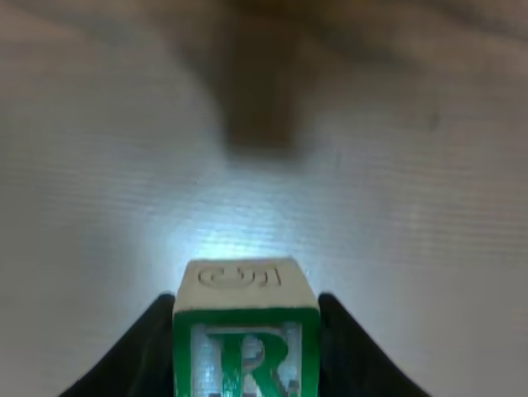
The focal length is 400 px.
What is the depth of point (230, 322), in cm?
7.7
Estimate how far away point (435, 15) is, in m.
0.13
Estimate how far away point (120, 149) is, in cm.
15.2
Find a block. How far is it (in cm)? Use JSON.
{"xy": [245, 308], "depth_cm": 7.7}
